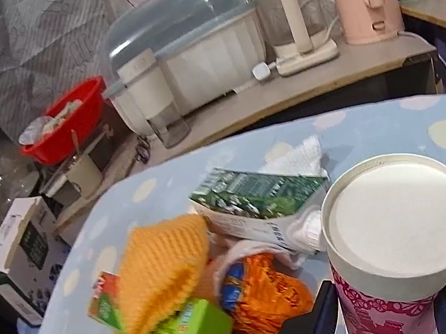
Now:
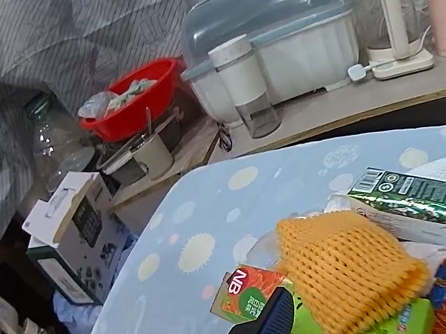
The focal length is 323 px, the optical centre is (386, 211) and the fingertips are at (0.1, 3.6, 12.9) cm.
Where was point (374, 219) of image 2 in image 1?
[213, 219]
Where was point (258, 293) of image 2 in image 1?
[108, 297]
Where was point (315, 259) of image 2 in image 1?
[132, 263]
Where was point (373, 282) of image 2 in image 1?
[155, 283]
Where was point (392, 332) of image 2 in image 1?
[176, 331]
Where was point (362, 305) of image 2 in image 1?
[144, 305]
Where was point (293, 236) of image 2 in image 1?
[135, 242]
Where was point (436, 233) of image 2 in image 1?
[264, 230]
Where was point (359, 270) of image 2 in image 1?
[152, 273]
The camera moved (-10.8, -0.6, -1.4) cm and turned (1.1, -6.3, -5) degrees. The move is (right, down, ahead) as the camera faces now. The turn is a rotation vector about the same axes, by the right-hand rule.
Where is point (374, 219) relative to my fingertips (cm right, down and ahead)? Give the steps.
Same point in image 1: (213, 219)
Lens distortion: too large to triangulate
Depth ≈ 27.2 cm
Right of the camera = (x − centre x) × depth ÷ focal length = (374 − 386) × 27.2 ÷ 323 = -1.0 cm
Down from the camera = (y − centre y) × depth ÷ focal length = (219 − 211) × 27.2 ÷ 323 = 0.7 cm
Offset = (right, down, depth) − fingertips = (-1.0, 0.7, 27.2) − (0.1, 3.6, 12.9) = (-1.1, -2.9, 14.3) cm
Between the fingers? no
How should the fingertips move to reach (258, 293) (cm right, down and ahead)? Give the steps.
Same point in image 1: (108, 297)
Lens distortion: too large to triangulate
Depth ≈ 20.5 cm
Right of the camera ≈ -8.8 cm
Down from the camera ≈ 5.6 cm
Offset = (right, down, depth) − fingertips = (-8.8, 5.6, 20.5) − (0.1, 3.6, 12.9) = (-8.9, 2.0, 7.6) cm
Between the fingers? no
